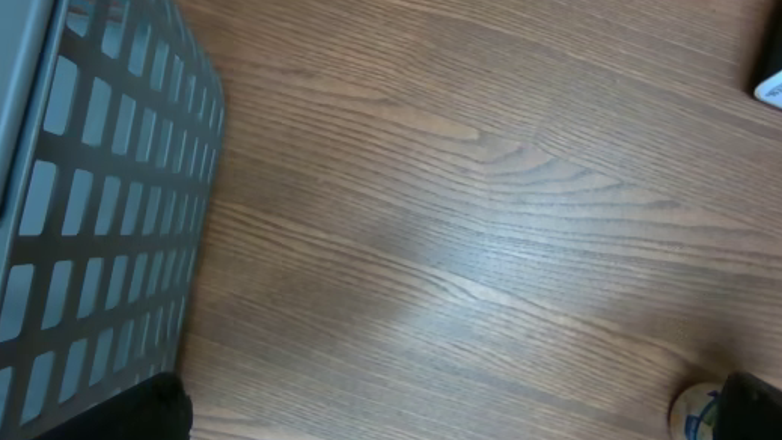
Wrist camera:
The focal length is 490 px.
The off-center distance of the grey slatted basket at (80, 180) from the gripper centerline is 5 in to the left.
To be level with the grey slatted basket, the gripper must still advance 4 in.
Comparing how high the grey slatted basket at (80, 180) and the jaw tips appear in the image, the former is higher.
